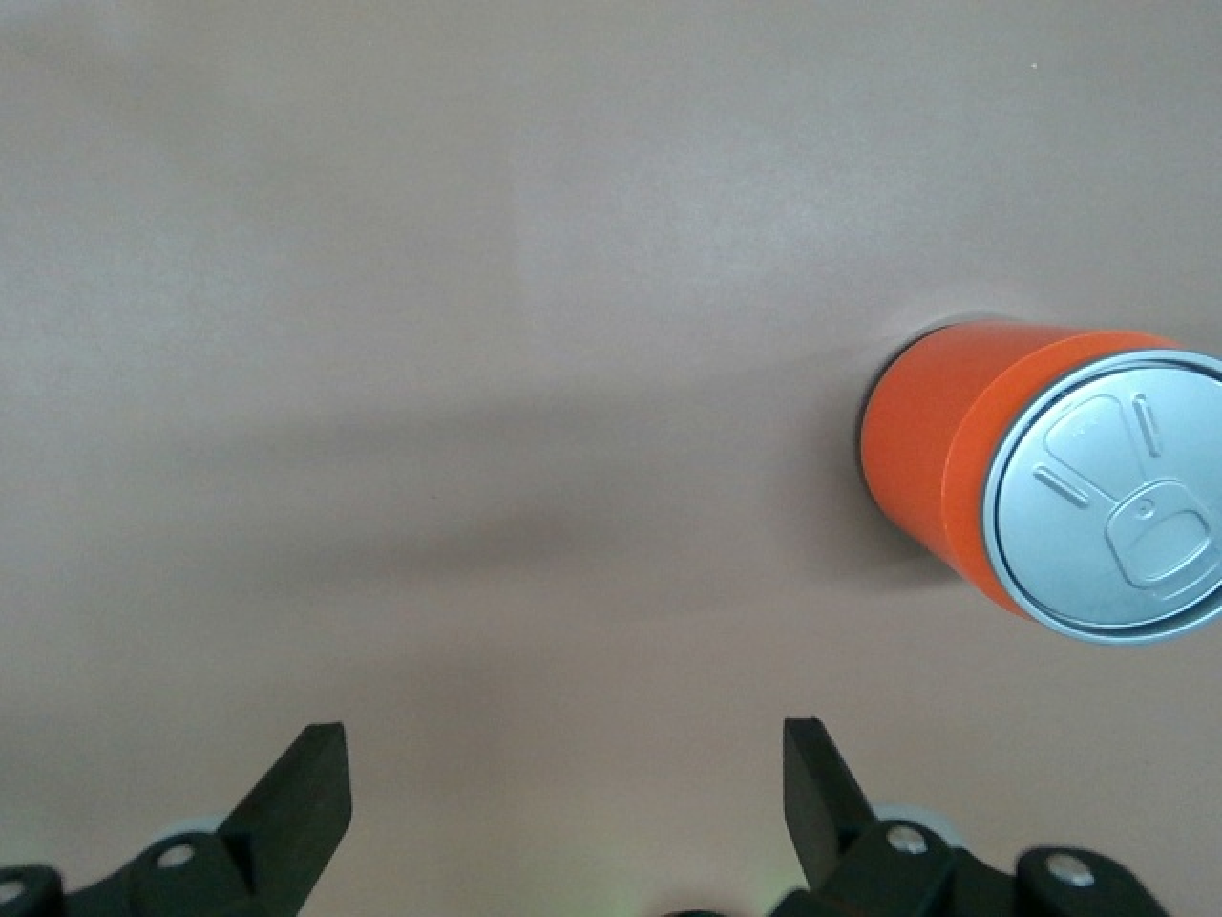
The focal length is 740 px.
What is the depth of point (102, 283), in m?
0.590
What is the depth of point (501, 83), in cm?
54.8
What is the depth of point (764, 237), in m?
0.564
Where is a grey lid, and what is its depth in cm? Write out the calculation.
Position in the image: (1104, 476)
Edges: (1102, 360), (1102, 640)
Size in pixels = 640 - 360 = 280 px
True size: about 15.9 cm
Distance from the camera = focal length * true size / size in pixels = 740 * 15.9 / 280 = 42.0 cm
